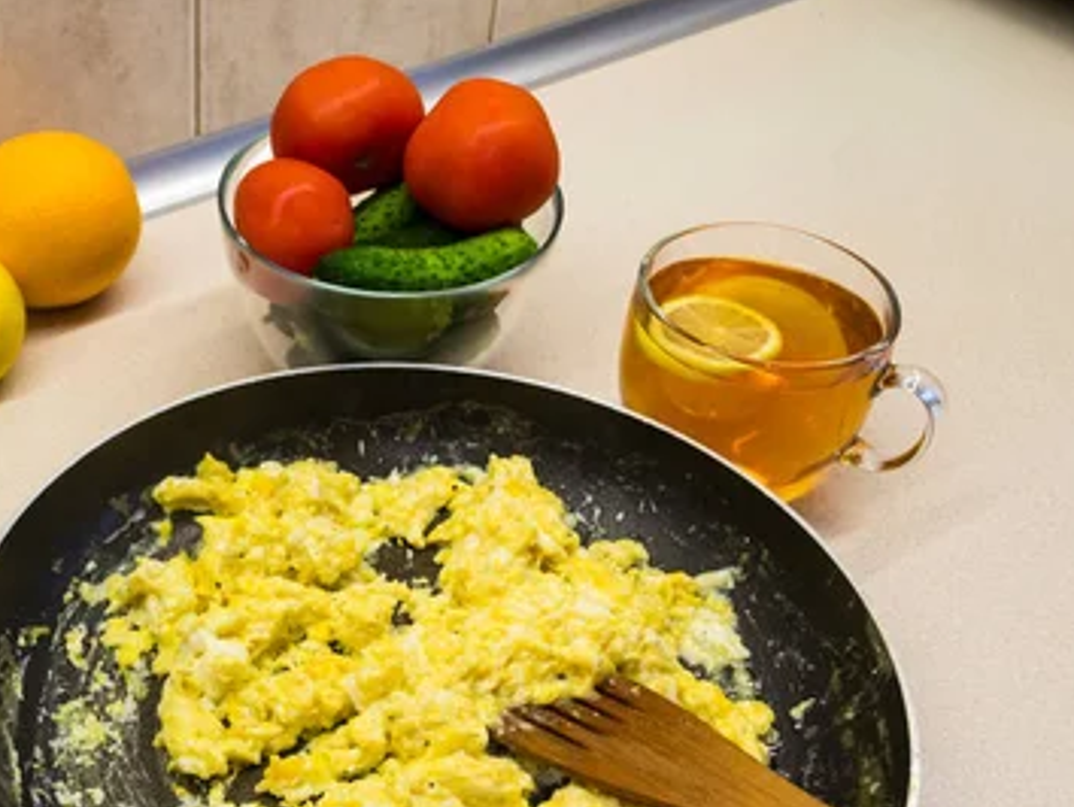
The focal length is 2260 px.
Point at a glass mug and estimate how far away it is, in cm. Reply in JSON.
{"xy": [769, 353], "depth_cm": 83.2}
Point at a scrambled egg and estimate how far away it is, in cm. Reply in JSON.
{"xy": [426, 756], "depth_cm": 73.9}
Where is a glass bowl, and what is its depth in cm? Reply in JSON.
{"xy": [362, 310], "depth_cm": 84.8}
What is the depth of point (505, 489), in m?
0.818
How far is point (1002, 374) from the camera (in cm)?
92.3
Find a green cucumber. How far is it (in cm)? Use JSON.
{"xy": [426, 262], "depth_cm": 83.9}
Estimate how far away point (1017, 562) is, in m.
0.845
